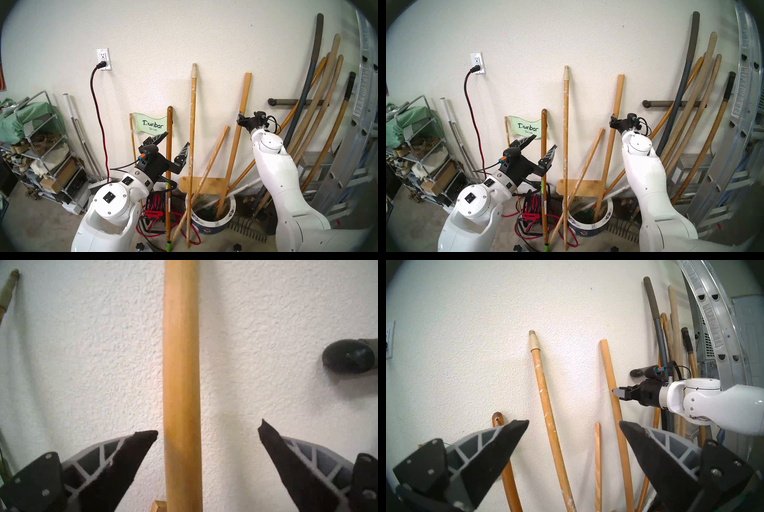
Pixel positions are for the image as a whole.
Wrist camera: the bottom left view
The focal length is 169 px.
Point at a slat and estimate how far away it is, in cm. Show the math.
Location: (181, 363)
Edges: (162, 391), (200, 391)
Size in the image = 200 - 162 = 38 px
Real size ≈ 2.8 cm
Depth = focal length × real size / size in the image = 169 × 2.8 / 38 = 12.5 cm
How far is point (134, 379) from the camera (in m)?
0.188
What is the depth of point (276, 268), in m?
0.165
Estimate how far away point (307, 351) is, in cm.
17.9
